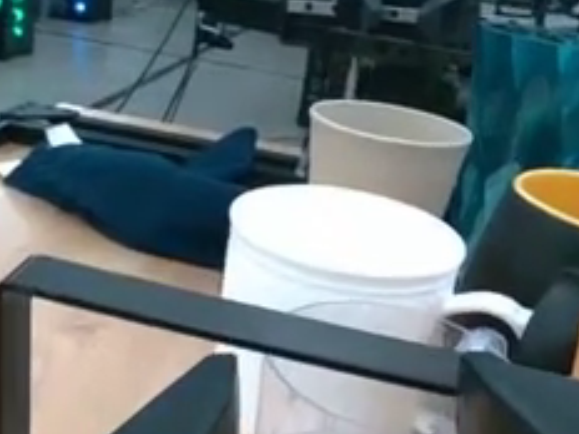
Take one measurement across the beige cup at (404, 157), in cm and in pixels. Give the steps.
Real size ≈ 7.3 cm
Endpoints: (310, 132), (457, 171)
Size in pixels = √((457 − 310)² + (171 − 132)²) = 152 px
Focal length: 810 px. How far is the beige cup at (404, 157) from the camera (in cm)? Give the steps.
Depth = focal length × real size ÷ size in pixels = 810 × 7.3 ÷ 152 = 38.9 cm
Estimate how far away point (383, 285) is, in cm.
26.9
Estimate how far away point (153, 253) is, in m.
0.598
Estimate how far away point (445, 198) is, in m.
0.396
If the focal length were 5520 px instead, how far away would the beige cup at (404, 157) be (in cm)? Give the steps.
Depth = focal length × real size ÷ size in pixels = 5520 × 7.3 ÷ 152 = 265.1 cm
